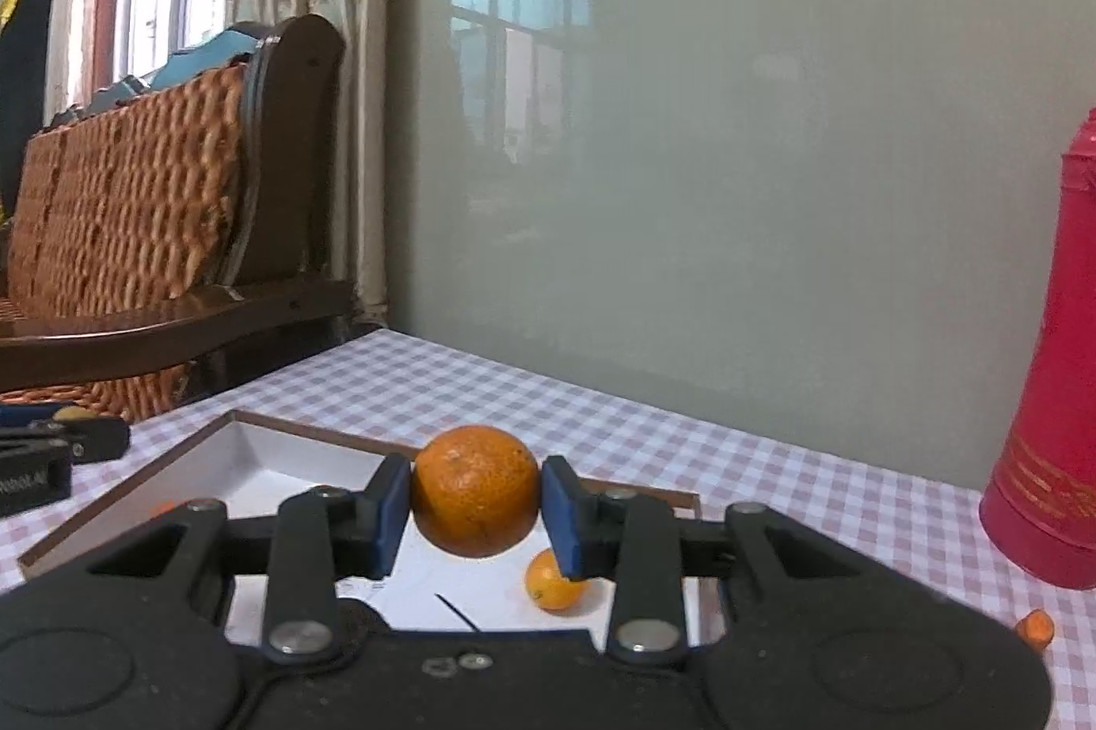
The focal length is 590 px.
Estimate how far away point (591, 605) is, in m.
0.296
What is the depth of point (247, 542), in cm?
8.4
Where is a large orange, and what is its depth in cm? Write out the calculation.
Pixel: (476, 488)
Edges: (475, 424), (475, 557)
Size in pixels = 557 - 424 = 133 px
True size ≈ 3.1 cm
Depth = focal length · true size / size in pixels = 590 · 3.1 / 133 = 13.8 cm
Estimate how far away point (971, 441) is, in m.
0.384
